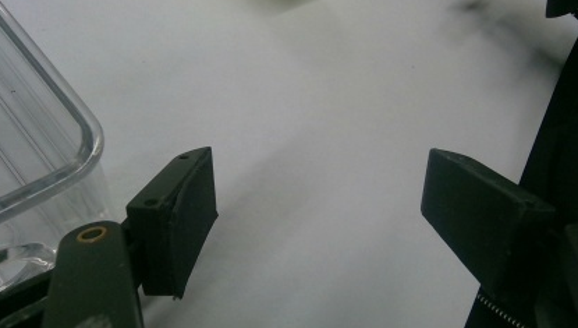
Depth-wise, of point column 411, row 119 and point column 502, row 257, the nearer is point column 502, row 257.
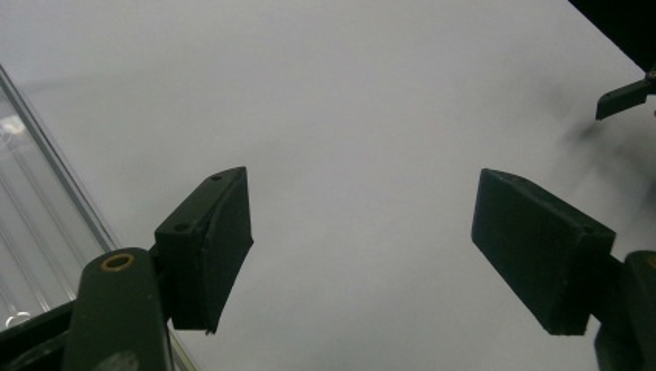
Depth-wise, of point column 403, row 144 and point column 110, row 277, the nearer is point column 110, row 277.
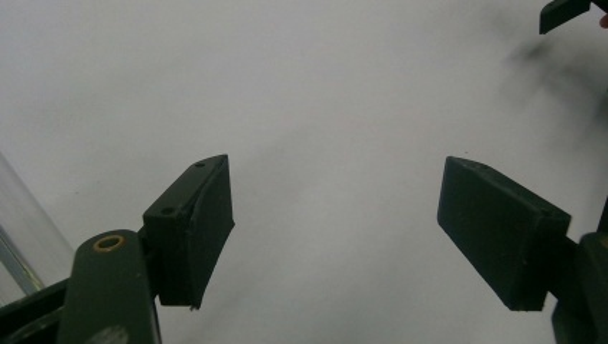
Depth-wise, of point column 314, row 291 and point column 393, row 195, the nearer is point column 314, row 291.
